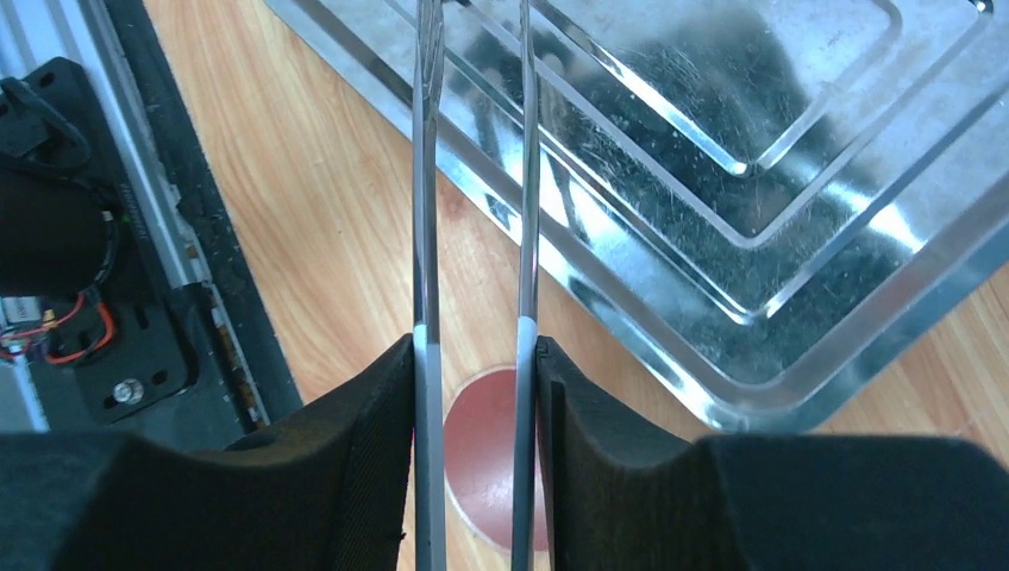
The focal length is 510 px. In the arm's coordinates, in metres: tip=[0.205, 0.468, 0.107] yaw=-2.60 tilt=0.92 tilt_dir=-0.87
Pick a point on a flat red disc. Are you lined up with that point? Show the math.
Flat red disc: at (482, 446)
Where the gripper would land, going straight down: (526, 331)
Error right in the image ≈ -0.021 m
Error up in the image ≈ -0.055 m
Image right, in the arm's axes = (cos(yaw), sin(yaw)) = (cos(-2.60), sin(-2.60)) = (-0.857, -0.516)
Image up, in the arm's axes = (-sin(yaw), cos(yaw)) = (0.516, -0.857)
Move = error right × image right + error up × image up = -0.021 × (-0.857, -0.516) + (-0.055) × (0.516, -0.857) = (-0.010, 0.058) m
Goal = tip + move = (0.205, 0.468) + (-0.010, 0.058) = (0.195, 0.526) m
Distance to move = √((-0.010)² + 0.058²) = 0.059 m
Lined up (within 0.02 m)? 0.059 ≥ 0.02, so no
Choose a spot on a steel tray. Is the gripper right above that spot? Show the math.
Steel tray: at (833, 309)
Where the gripper would land, going straight down: (526, 331)
Error right in the image ≈ 0.128 m
Error up in the image ≈ 0.011 m
Image right, in the arm's axes = (cos(yaw), sin(yaw)) = (cos(-2.60), sin(-2.60)) = (-0.857, -0.516)
Image up, in the arm's axes = (-sin(yaw), cos(yaw)) = (0.516, -0.857)
Move = error right × image right + error up × image up = 0.128 × (-0.857, -0.516) + 0.011 × (0.516, -0.857) = (-0.104, -0.075) m
Goal = tip + move = (0.205, 0.468) + (-0.104, -0.075) = (0.101, 0.393) m
Distance to move = √((-0.104)² + (-0.075)²) = 0.128 m
Lined up (within 0.02 m)? 0.128 ≥ 0.02, so no
